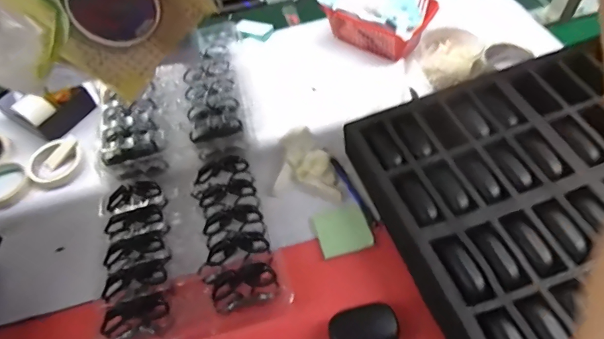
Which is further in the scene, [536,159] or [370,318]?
[536,159]

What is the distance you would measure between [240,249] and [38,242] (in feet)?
1.218

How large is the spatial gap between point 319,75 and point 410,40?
19.2cm

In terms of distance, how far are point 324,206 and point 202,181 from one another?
200 mm

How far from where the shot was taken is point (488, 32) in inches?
35.13

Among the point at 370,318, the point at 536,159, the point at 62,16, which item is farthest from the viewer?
the point at 536,159

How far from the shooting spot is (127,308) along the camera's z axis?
53.4cm

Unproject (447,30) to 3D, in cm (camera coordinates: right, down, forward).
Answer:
(28.2, -26.9, 79.5)

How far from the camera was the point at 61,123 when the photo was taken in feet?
2.615

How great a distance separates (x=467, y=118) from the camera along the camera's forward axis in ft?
2.117

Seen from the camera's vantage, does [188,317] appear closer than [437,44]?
Yes

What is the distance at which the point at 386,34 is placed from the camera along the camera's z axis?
2.628 ft

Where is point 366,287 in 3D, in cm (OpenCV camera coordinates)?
(9.0, 16.4, 57.0)

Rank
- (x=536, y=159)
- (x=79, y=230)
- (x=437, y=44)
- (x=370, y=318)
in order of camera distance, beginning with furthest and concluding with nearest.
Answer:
1. (x=437, y=44)
2. (x=79, y=230)
3. (x=536, y=159)
4. (x=370, y=318)

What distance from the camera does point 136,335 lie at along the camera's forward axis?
534 millimetres

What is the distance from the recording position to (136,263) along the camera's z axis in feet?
1.910

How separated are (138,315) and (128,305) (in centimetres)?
1.8

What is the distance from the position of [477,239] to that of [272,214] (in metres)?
0.311

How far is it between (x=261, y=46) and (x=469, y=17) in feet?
1.546

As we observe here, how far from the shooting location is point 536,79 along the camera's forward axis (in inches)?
26.58

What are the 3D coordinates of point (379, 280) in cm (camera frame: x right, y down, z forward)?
(10.9, 15.5, 57.2)

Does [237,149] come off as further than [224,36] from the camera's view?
No

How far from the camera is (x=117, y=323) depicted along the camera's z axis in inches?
20.86
